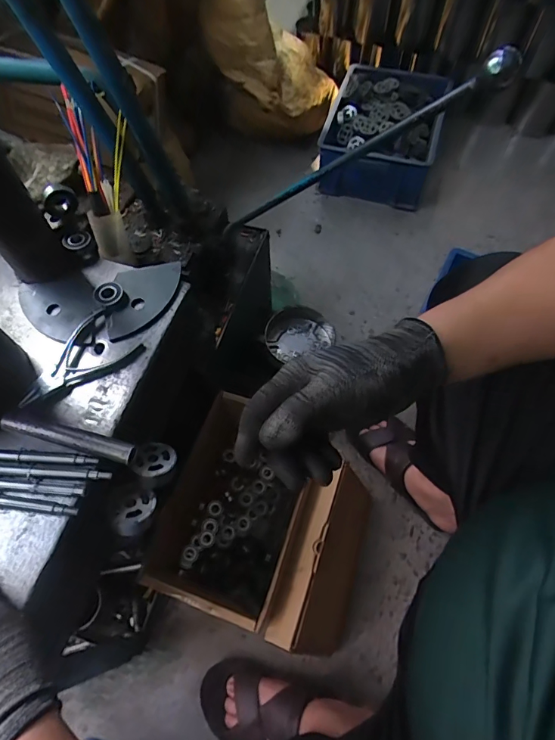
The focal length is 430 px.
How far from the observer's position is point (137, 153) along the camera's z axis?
0.60 meters

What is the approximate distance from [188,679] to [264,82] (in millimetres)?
1341

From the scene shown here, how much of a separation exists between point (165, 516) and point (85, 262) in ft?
1.55

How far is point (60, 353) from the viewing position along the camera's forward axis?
48.3 cm

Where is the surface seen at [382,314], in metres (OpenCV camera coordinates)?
(0.261, -0.137, 1.052)

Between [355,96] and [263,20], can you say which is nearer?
[263,20]

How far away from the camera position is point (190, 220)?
0.67 metres

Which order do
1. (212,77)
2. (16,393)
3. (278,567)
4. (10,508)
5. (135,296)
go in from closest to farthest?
(10,508)
(16,393)
(135,296)
(278,567)
(212,77)

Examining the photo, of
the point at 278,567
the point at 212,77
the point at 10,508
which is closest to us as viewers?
the point at 10,508

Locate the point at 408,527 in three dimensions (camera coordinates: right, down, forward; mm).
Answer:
(253, 302, 820)

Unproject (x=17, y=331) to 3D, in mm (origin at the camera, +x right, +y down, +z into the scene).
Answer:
(-304, -45, 498)

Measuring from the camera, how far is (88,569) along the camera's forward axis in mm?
732

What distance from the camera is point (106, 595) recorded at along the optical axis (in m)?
0.73

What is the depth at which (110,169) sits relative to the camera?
575 millimetres

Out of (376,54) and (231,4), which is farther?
(376,54)

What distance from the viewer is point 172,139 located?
105.9cm

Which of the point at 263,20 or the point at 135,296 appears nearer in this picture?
the point at 135,296

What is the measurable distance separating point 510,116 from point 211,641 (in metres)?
1.69

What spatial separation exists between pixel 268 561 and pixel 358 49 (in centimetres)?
161.0

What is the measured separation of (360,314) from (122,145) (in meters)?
0.65

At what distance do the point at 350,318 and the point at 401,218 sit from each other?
39.8 centimetres

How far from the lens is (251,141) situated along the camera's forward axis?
4.511 ft

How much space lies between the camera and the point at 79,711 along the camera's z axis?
702 millimetres
